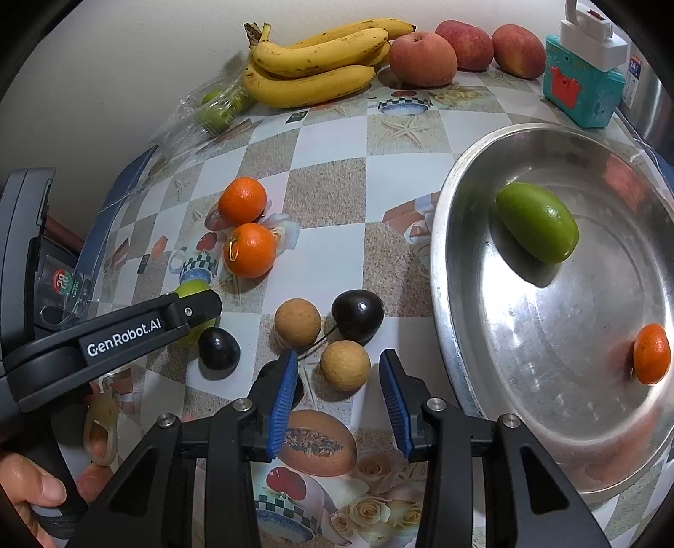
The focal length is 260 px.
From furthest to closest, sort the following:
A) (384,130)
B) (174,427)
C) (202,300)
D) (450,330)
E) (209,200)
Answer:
(209,200)
(384,130)
(202,300)
(450,330)
(174,427)

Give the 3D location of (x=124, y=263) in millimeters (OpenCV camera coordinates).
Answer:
(-292, -37, 269)

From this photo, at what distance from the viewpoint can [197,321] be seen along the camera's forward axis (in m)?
0.135

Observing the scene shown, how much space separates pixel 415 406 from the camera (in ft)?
0.244

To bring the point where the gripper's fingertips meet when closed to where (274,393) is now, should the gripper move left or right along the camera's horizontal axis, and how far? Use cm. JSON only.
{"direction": "left", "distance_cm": 2.2}

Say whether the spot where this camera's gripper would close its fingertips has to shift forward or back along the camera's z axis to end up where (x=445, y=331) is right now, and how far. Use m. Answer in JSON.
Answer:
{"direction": "back", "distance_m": 0.031}

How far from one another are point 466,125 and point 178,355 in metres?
0.309

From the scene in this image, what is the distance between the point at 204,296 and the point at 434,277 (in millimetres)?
131

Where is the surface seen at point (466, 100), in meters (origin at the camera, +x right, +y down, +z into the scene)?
(0.126, -0.183, 0.176)

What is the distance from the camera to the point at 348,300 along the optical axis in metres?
0.132

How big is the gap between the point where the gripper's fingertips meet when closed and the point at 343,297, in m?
0.033

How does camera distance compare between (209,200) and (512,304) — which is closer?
(512,304)

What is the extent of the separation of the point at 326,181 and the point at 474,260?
12.3cm

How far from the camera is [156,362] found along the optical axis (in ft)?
0.619

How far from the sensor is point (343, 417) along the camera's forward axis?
13.0 cm

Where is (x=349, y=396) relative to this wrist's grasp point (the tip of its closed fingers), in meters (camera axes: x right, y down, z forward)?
(0.007, 0.021, 0.004)

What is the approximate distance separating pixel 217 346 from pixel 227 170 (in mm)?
194

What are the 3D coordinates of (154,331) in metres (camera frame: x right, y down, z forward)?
(-0.072, 0.017, 0.083)

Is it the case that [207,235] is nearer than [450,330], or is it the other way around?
[450,330]

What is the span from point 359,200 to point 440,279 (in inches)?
3.62

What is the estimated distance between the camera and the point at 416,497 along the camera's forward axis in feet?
0.327

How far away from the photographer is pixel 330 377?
0.400ft

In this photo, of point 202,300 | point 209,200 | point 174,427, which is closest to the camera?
point 174,427

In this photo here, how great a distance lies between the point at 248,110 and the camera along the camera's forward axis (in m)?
0.294

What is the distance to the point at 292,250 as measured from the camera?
176 millimetres

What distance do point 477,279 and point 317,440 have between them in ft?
0.412

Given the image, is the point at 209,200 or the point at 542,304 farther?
the point at 209,200
